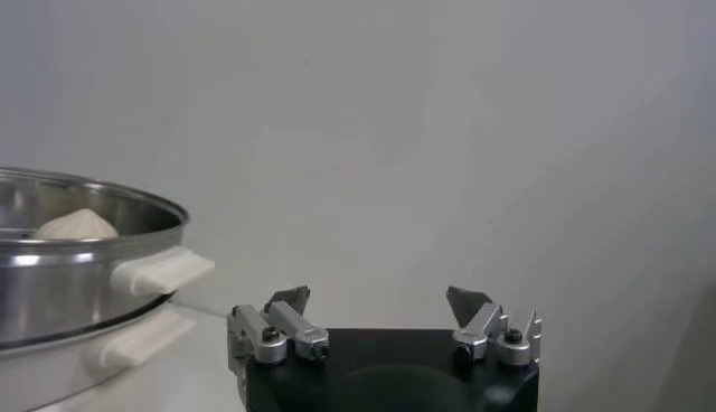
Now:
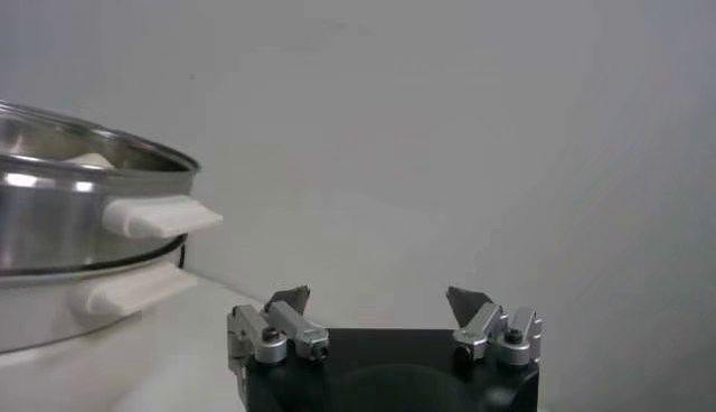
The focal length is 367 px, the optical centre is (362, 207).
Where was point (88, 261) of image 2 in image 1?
[96, 319]
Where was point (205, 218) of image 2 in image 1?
[201, 267]
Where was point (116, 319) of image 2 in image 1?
[125, 367]
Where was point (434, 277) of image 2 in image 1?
[417, 288]
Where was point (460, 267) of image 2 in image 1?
[440, 277]
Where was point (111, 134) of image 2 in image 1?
[100, 187]
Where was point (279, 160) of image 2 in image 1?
[261, 190]
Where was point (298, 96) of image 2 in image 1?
[275, 129]
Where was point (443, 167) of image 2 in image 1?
[416, 186]
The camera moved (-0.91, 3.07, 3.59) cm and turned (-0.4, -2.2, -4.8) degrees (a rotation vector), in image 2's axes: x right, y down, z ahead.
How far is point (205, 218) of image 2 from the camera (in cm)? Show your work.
In image 1: (201, 267)
Lens distortion: small
Corrected for the turn = (201, 267) rotated by (0.4, 2.2, 4.8) degrees = (213, 251)
Parallax in y = 251 − 218 = 33 px
Pixels from centre = 251 − 207 = 44 px
Depth = (focal length × move down − pixels from centre × move ahead) / parallax = (367 × 3.07 − 44 × 3.59) / 33 = (1126.69 − 157.96) / 33 = 968.73 / 33 = 29.4 cm
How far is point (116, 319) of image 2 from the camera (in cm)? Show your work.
In image 1: (125, 367)
Lens distortion: small
Corrected for the turn = (125, 367) rotated by (0.4, 2.2, 4.8) degrees = (133, 341)
Parallax in y = 341 − 319 = 22 px
Pixels from centre = 341 − 207 = 134 px
Depth = (focal length × move down − pixels from centre × move ahead) / parallax = (367 × 3.07 − 134 × 3.59) / 22 = (1126.69 − 481.06) / 22 = 645.63 / 22 = 29.3 cm
